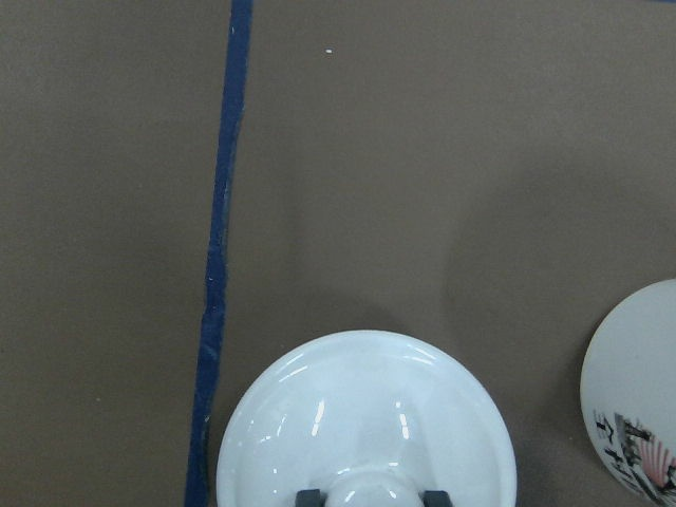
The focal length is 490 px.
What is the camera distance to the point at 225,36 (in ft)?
0.72

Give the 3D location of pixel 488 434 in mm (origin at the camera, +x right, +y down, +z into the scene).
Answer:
(56, 66, 182)

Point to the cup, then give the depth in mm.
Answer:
(633,364), 179 mm

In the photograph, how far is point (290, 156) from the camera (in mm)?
215

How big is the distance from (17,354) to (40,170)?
0.259 feet

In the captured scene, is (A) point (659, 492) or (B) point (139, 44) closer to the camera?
(A) point (659, 492)

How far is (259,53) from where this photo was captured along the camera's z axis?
0.22 meters

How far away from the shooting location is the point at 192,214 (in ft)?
0.70

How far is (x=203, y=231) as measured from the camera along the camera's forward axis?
0.21m

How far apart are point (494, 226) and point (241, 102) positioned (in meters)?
0.12

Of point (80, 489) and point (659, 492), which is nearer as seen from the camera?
point (659, 492)

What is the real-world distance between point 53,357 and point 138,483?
64 mm

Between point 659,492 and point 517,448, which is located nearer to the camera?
point 659,492

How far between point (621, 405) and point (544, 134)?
4.58 inches

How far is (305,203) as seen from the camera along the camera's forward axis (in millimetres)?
214

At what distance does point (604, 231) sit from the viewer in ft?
0.71

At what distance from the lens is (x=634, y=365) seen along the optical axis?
0.586ft

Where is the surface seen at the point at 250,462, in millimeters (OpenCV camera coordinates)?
(-32, 76, 181)
